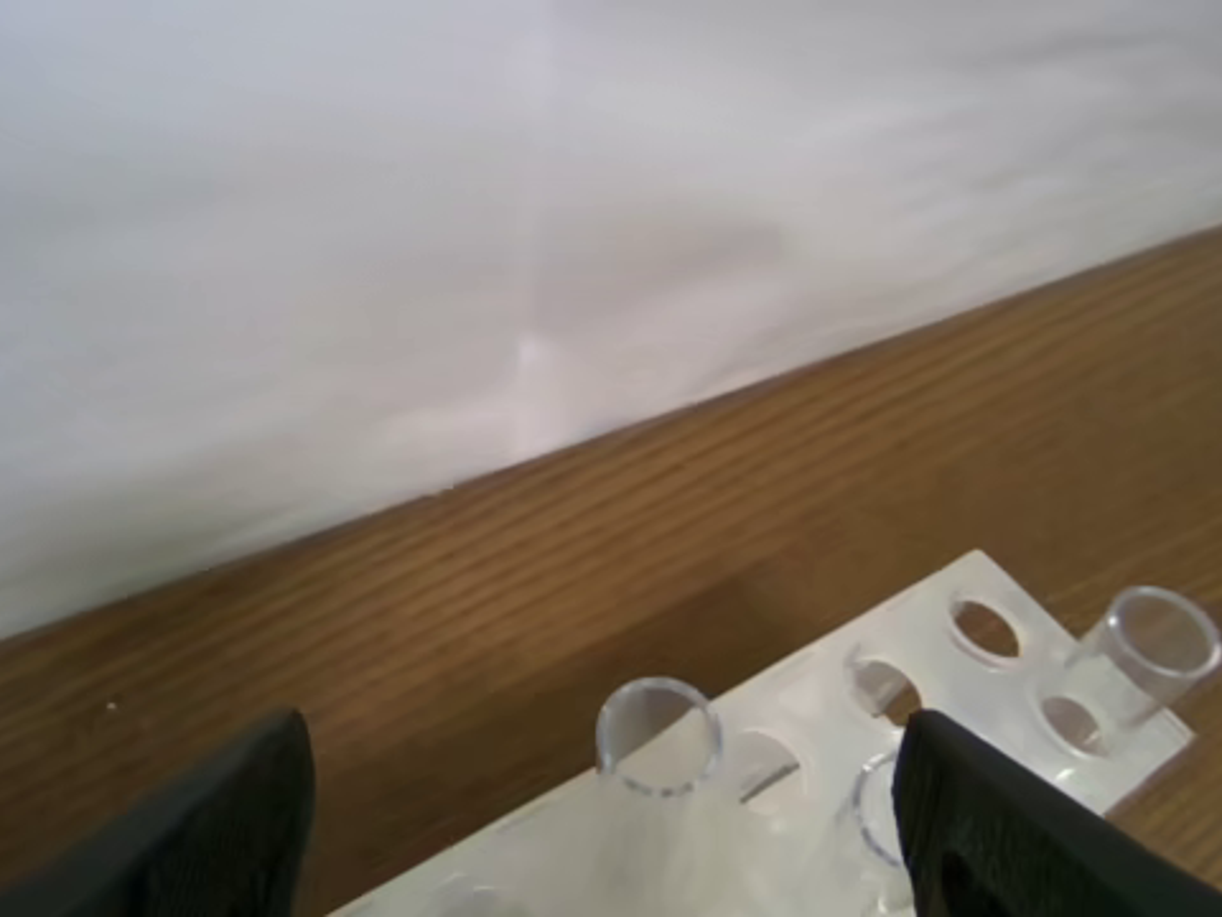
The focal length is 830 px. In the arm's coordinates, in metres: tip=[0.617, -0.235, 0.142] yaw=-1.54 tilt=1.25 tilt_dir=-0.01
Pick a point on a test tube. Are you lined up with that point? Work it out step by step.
Test tube: pixel (1151, 650)
Where the gripper would land if lowered vertically: (580, 891)
Offset right in the image: about 0.095 m
Offset up in the image: about 0.038 m
Image right, in the arm's axes = (cos(yaw), sin(yaw)) = (cos(-1.54), sin(-1.54)) = (0.031, -1.000)
Image up, in the arm's axes = (-sin(yaw), cos(yaw)) = (1.000, 0.031)
Move = offset right * image right + offset up * image up = 0.095 * (0.031, -1.000) + 0.038 * (1.000, 0.031) = (0.041, -0.094) m
Goal = tip + move = (0.617, -0.235) + (0.041, -0.094) = (0.658, -0.329) m
Distance to move = sqrt(0.041^2 + (-0.094)^2) = 0.103 m
Lined up (within 0.02 m)? 0.103 >= 0.02, so no
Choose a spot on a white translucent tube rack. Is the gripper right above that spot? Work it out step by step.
White translucent tube rack: pixel (805, 724)
Where the gripper would land if lowered vertically: (580, 891)
Offset right in the image: about 0.039 m
Offset up in the image: about 0.031 m
Image right, in the arm's axes = (cos(yaw), sin(yaw)) = (cos(-1.54), sin(-1.54)) = (0.031, -1.000)
Image up, in the arm's axes = (-sin(yaw), cos(yaw)) = (1.000, 0.031)
Move = offset right * image right + offset up * image up = 0.039 * (0.031, -1.000) + 0.031 * (1.000, 0.031) = (0.032, -0.038) m
Goal = tip + move = (0.617, -0.235) + (0.032, -0.038) = (0.649, -0.273) m
Distance to move = sqrt(0.032^2 + (-0.038)^2) = 0.050 m
Lined up (within 0.02 m)? 0.050 >= 0.02, so no
